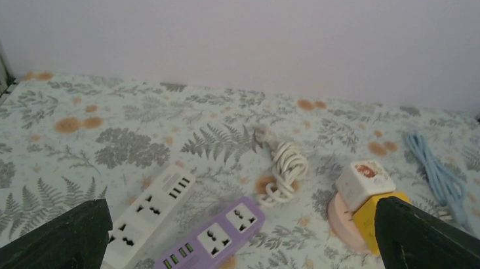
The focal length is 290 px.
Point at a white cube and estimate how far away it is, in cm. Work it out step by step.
Pixel: (364, 180)
Opposite edges: (340, 194), (384, 170)
Size in the image = sqrt((384 - 340)^2 + (194 - 170)^2) = 50 px
Real size: about 7.5 cm
Depth = focal length * real size / size in the image = 290 * 7.5 / 50 = 43.5 cm
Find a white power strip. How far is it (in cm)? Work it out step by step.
Pixel: (157, 203)
Opposite edges: (129, 207), (159, 230)
Size in the image = sqrt((159 - 129)^2 + (230 - 207)^2) = 38 px
Real size: about 5.1 cm
Depth = focal length * real size / size in the image = 290 * 5.1 / 38 = 38.9 cm
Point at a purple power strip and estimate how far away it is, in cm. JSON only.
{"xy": [204, 251], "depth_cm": 35.2}
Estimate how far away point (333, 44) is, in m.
0.600
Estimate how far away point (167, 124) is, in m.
0.544
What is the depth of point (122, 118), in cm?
53.3
